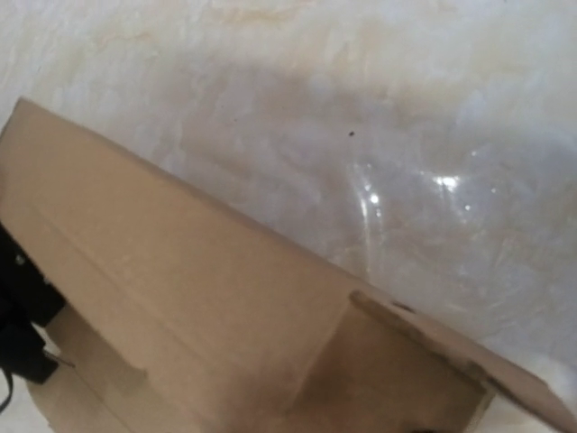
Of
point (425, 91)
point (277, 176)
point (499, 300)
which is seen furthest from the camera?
point (277, 176)

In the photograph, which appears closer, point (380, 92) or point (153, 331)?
point (153, 331)

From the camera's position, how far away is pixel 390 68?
0.696ft

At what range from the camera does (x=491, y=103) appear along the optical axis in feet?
0.61

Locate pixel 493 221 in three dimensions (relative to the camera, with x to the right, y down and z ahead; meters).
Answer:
(0.086, 0.002, 0.179)

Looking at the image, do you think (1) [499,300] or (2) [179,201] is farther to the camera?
(1) [499,300]

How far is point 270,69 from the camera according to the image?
0.25 metres

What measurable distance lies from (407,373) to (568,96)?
0.15 metres

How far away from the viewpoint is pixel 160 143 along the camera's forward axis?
0.28m

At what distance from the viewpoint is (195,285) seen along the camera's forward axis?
0.369 feet

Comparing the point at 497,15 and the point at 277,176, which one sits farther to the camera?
the point at 277,176

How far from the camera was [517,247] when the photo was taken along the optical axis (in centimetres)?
17.3

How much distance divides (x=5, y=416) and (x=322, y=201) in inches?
12.64

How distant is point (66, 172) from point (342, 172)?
4.82 inches

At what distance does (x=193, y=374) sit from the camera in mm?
105

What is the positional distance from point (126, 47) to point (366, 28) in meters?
0.18

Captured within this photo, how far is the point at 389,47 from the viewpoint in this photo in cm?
21.4

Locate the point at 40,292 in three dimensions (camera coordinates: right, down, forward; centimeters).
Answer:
(-12.0, 3.7, 20.9)

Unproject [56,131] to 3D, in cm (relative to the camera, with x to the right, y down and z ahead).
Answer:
(-8.7, -3.3, 16.3)

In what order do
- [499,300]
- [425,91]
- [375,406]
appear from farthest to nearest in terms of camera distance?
[425,91] → [499,300] → [375,406]

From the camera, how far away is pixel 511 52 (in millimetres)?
185

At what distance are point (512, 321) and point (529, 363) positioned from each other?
0.059 ft

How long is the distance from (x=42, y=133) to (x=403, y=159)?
0.15 meters
